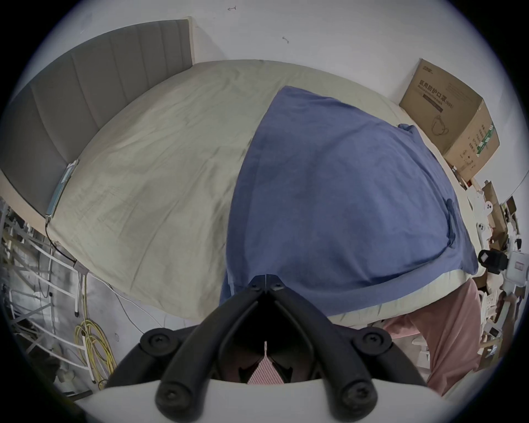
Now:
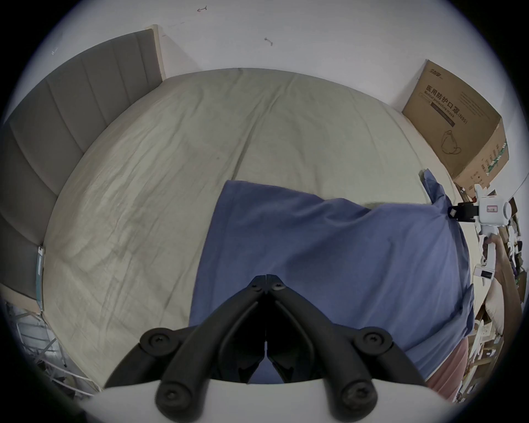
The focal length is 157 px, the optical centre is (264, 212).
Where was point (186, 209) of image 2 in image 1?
[245, 110]
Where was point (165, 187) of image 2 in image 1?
[227, 104]
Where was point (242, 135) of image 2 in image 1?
[274, 90]
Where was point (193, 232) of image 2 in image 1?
[251, 117]
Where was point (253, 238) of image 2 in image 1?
[288, 122]
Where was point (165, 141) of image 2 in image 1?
[219, 89]
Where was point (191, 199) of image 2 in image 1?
[248, 108]
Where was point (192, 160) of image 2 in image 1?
[244, 96]
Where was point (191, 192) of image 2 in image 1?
[247, 106]
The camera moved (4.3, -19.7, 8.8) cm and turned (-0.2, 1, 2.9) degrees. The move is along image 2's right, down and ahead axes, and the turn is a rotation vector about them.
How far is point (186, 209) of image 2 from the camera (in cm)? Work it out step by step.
Same point in image 1: (245, 110)
Lens distortion: too large to triangulate
Depth ≈ 17.8 cm
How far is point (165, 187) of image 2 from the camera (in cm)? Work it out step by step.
Same point in image 1: (227, 104)
Lens distortion: too large to triangulate
Depth ≈ 19.1 cm
